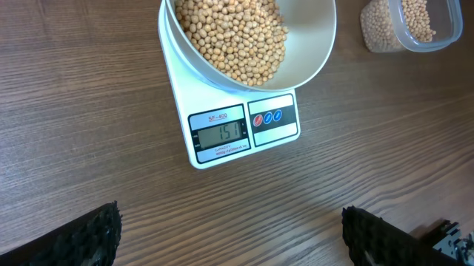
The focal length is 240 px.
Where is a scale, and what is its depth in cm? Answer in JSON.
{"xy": [239, 122], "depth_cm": 28.0}
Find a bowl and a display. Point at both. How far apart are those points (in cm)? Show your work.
Bowl: at (309, 14), depth: about 25.6 cm
Display: at (218, 135), depth: about 27.0 cm
Gap in the image plane: about 16.4 cm
Depth gap = 27.0 - 25.6 = 1.4 cm
Straight-line distance = sqrt(gap in the image plane^2 + depth gap^2) = sqrt(16.4^2 + 1.4^2) = 16.5 cm
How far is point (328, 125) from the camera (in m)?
0.36
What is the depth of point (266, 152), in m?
0.31
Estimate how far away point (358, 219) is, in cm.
9.3
